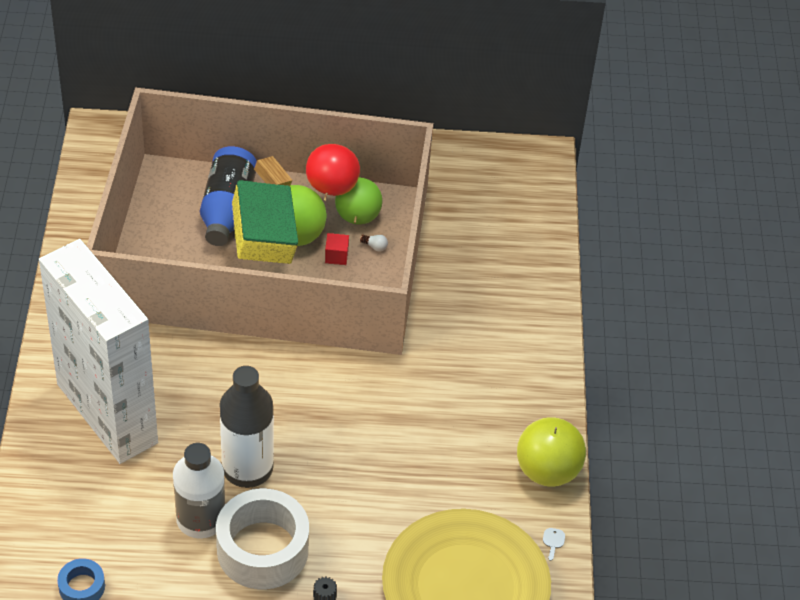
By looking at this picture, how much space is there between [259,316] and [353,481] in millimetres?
254

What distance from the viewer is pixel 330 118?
2.48 metres

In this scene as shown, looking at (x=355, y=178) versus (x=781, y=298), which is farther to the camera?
(x=781, y=298)

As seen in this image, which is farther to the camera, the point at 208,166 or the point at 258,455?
the point at 208,166

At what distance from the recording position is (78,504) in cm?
220.4

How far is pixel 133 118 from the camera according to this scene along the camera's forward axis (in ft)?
8.08

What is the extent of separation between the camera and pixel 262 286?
7.559 ft

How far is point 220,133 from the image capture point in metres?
2.53

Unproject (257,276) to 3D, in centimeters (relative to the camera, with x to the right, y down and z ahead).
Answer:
(-17.5, -2.9, 229.1)

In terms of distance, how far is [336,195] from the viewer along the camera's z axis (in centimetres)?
245.1

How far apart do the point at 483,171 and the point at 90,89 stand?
55.9 cm

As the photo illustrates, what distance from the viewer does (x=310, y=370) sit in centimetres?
235.0

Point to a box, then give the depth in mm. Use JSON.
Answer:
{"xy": [100, 350], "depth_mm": 2097}

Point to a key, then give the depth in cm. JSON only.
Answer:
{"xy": [553, 540], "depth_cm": 220.1}

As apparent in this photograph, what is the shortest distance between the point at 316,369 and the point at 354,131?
34.6 centimetres

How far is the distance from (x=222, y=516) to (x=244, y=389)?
6.09 inches

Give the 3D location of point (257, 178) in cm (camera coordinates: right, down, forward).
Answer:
(-19.5, -16.6, 255.6)

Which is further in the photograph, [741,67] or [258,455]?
[741,67]

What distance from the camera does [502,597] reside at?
2.15 metres
